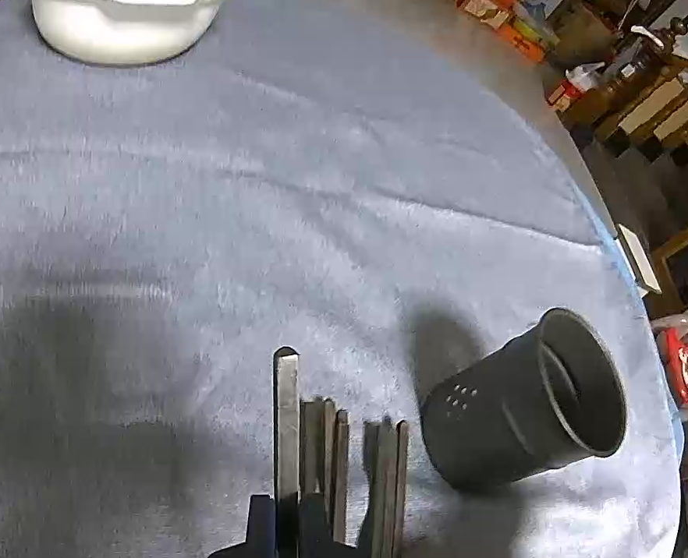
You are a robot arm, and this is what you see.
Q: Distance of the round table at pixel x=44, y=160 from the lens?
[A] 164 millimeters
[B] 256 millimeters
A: [B]
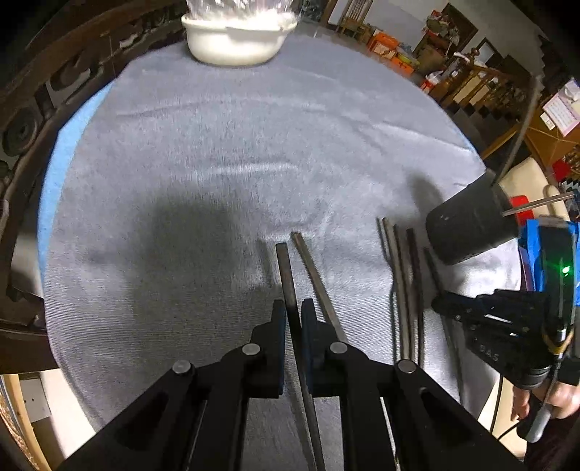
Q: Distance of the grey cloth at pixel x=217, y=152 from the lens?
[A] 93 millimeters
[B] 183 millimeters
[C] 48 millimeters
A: [B]
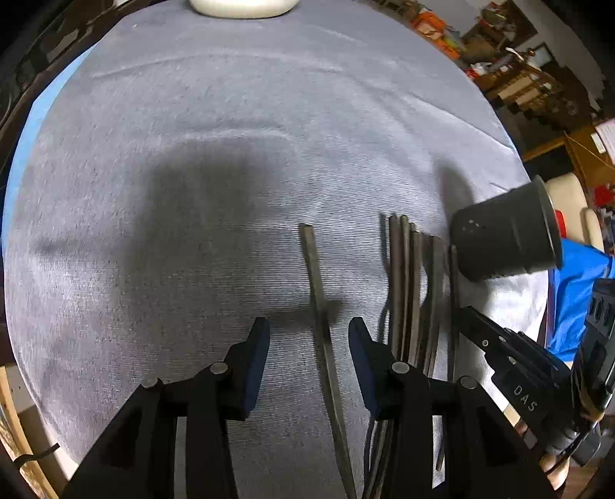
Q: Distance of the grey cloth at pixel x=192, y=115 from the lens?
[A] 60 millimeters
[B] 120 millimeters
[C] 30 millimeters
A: [B]
